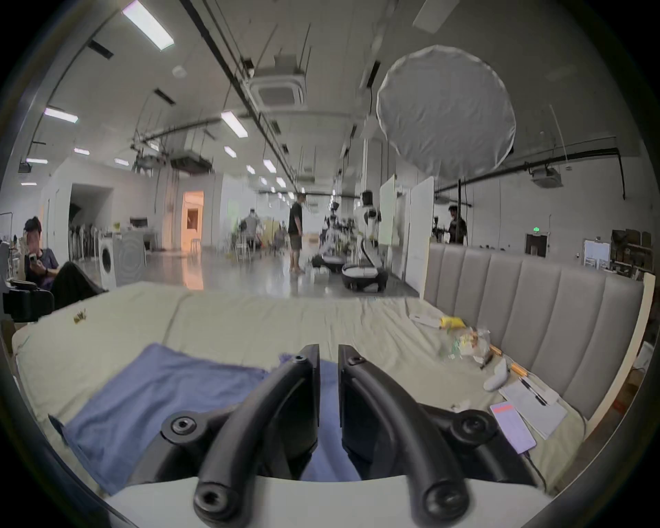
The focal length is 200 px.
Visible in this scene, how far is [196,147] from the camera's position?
5182 millimetres

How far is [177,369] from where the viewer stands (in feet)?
1.17

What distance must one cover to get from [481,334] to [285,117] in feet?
24.61

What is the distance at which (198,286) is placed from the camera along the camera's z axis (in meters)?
2.72

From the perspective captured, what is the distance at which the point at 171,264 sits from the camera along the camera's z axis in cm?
397.4

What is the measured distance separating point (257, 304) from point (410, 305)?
0.81 meters

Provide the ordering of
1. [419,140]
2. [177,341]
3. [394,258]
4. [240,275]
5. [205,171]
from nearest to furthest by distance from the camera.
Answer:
[177,341], [419,140], [240,275], [394,258], [205,171]

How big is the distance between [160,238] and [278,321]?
7655 millimetres

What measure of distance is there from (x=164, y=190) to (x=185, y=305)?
7584 mm

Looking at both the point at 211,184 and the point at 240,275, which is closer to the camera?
the point at 240,275

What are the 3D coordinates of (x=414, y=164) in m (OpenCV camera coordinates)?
(0.555, -0.658, 1.105)

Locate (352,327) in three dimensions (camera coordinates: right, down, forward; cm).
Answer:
(8.9, 25.0, 74.3)

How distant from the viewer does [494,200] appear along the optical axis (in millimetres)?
5372

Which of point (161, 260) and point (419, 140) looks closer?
point (419, 140)

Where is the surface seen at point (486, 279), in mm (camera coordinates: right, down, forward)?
(618, 58, 608)

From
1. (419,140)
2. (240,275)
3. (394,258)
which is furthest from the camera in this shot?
(394,258)

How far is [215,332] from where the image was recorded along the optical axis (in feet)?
1.95

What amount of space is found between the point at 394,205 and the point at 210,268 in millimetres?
4283

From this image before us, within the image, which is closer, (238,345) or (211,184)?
(238,345)

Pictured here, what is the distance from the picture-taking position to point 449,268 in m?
0.86

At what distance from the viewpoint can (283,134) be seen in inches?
252.89

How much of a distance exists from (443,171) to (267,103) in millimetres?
3521

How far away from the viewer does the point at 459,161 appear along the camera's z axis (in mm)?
900
